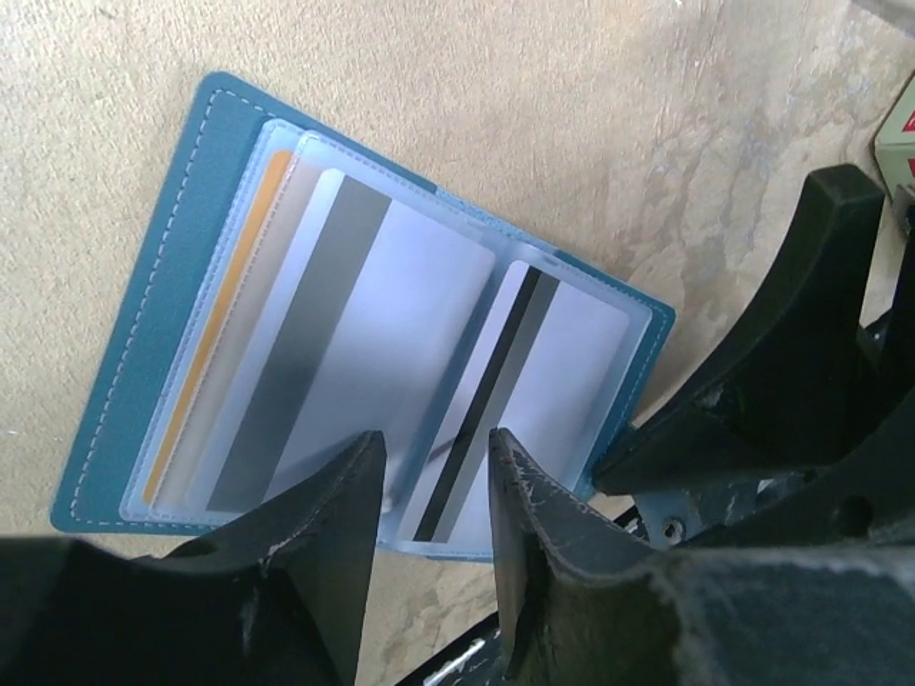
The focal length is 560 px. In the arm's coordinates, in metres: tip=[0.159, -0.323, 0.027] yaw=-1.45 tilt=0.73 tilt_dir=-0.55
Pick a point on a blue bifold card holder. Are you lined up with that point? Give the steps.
Blue bifold card holder: at (319, 299)
Where the gripper would land if lowered vertically: (421, 430)
Error right in the picture: about -0.026 m
Error up in the picture: about 0.039 m
Picture right, in the arm's axes = (cos(yaw), sin(yaw)) = (cos(-1.45), sin(-1.45)) = (0.121, -0.993)
Picture up, in the arm's axes = (-sin(yaw), cos(yaw)) = (0.993, 0.121)
Move = error right * picture right + error up * picture up = -0.026 * (0.121, -0.993) + 0.039 * (0.993, 0.121) = (0.036, 0.031) m
New position = tip + move = (0.159, -0.323) + (0.036, 0.031) = (0.195, -0.292) m
Length of the move = sqrt(0.036^2 + 0.031^2) = 0.048 m
Lined up (within 0.02 m)? 0.048 >= 0.02, so no
